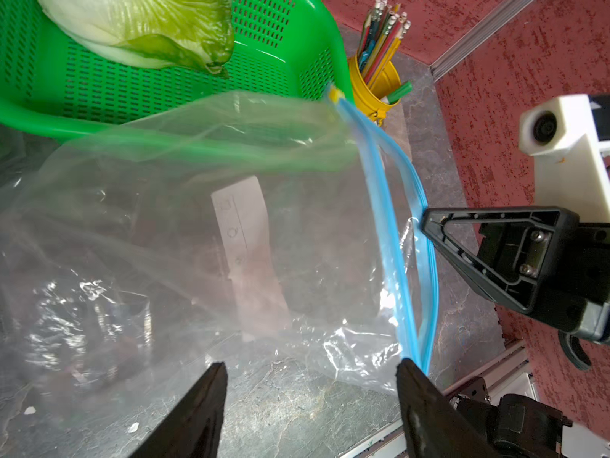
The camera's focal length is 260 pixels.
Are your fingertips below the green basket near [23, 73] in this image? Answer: Yes.
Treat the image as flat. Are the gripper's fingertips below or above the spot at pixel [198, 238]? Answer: In the image, the gripper's fingertips are below the spot at pixel [198, 238].
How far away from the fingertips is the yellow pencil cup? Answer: My estimate: 37.0 cm.
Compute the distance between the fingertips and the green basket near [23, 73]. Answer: It's 35.5 cm.
